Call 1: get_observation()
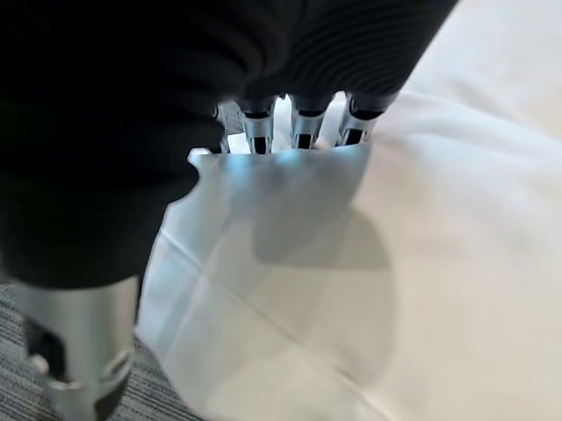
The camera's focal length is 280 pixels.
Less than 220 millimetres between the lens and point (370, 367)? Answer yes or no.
yes

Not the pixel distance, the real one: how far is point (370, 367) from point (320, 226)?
75 millimetres

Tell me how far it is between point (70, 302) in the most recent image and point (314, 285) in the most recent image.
100 millimetres

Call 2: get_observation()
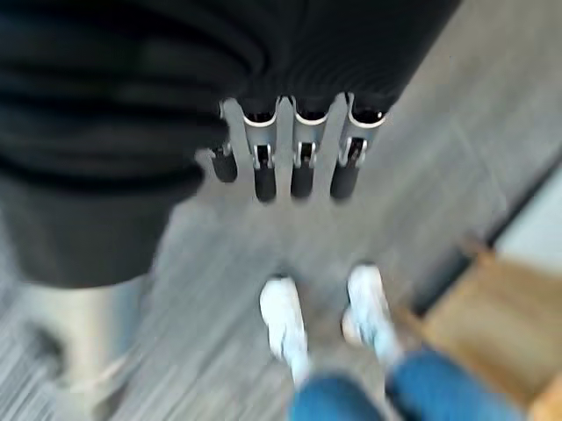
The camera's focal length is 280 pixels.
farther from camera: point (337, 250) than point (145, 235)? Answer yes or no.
yes

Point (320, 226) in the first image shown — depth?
152 millimetres

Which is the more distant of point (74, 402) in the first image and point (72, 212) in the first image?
point (74, 402) in the first image

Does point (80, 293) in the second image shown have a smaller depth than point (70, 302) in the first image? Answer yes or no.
no

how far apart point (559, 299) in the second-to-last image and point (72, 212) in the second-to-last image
219 millimetres

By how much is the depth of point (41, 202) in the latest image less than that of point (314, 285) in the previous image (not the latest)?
57 millimetres

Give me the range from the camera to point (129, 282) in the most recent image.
122 millimetres

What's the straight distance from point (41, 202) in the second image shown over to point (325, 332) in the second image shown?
886 millimetres

